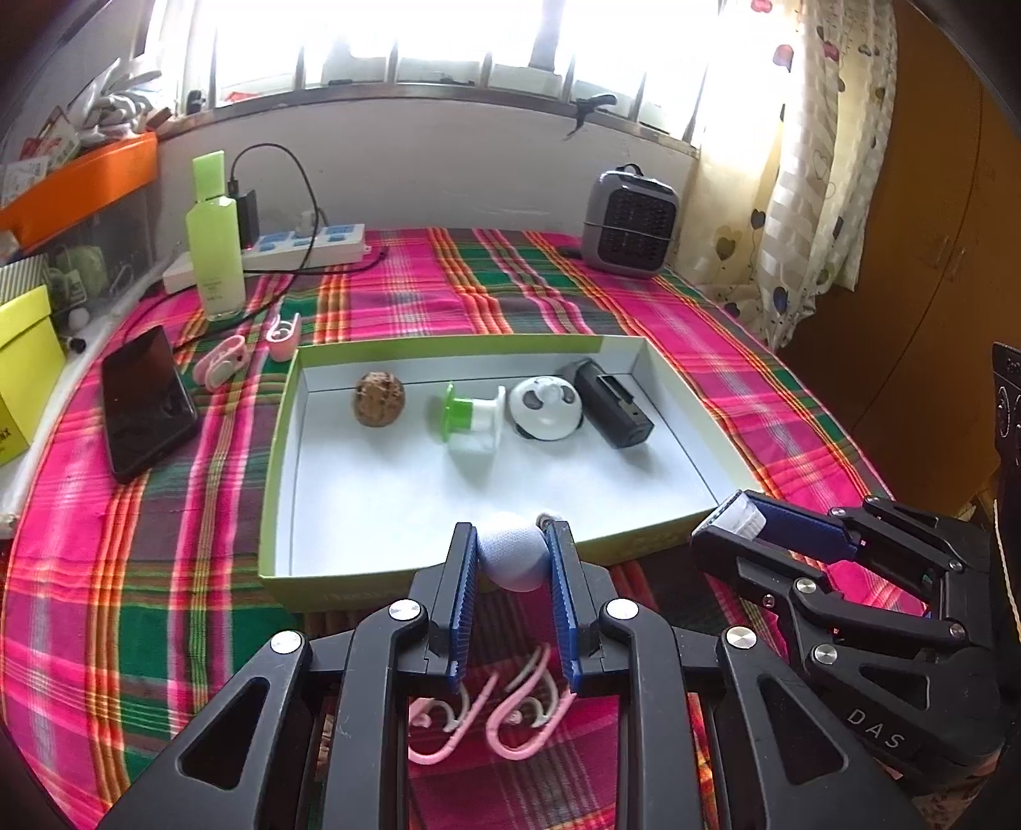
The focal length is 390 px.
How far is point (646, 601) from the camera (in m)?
0.168
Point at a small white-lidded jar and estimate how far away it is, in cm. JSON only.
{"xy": [744, 516], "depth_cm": 12.5}
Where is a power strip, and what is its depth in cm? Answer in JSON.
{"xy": [300, 245], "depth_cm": 34.6}
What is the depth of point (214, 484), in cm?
16.8
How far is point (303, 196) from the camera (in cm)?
44.3
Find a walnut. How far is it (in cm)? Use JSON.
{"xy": [378, 399], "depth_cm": 20.1}
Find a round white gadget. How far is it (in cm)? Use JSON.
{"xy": [546, 409], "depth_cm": 22.4}
